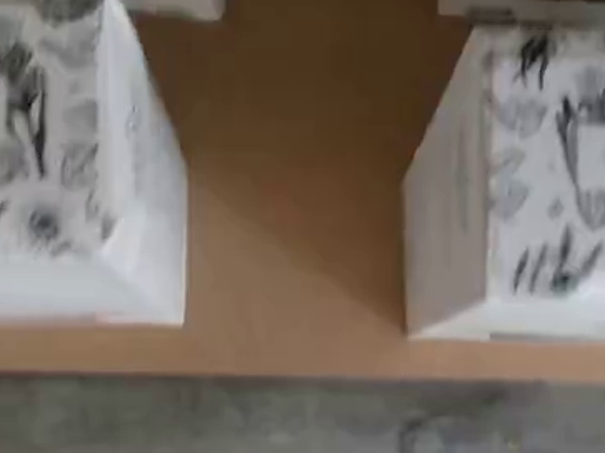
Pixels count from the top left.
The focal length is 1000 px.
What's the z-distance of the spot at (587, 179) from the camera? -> About 22.3 cm
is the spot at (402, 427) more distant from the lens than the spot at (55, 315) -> Yes
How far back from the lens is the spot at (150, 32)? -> About 41.8 cm
